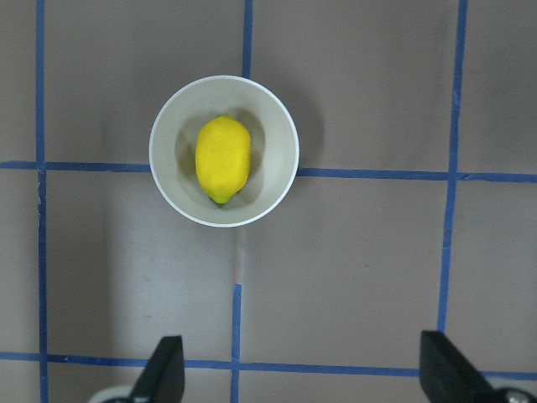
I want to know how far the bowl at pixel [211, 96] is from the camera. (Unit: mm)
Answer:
Approximately 412 mm.
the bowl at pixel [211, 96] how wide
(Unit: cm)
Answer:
Approximately 15 cm.
